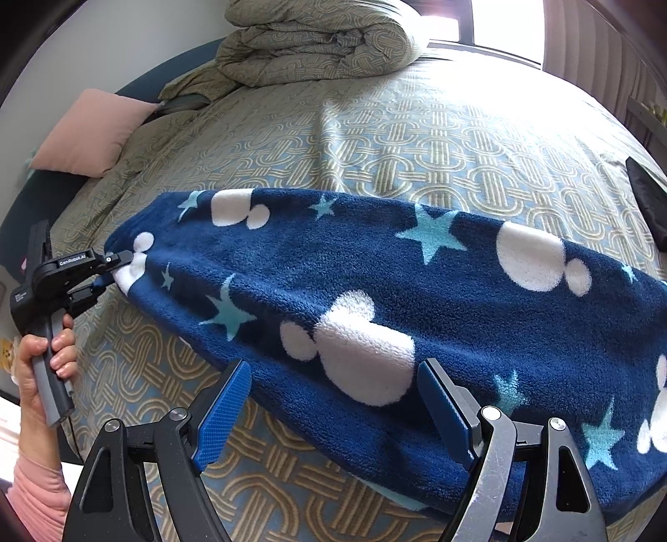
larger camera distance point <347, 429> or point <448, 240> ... Point <448, 240>.
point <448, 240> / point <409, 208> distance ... 1.6 inches.
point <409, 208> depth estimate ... 7.5 inches.
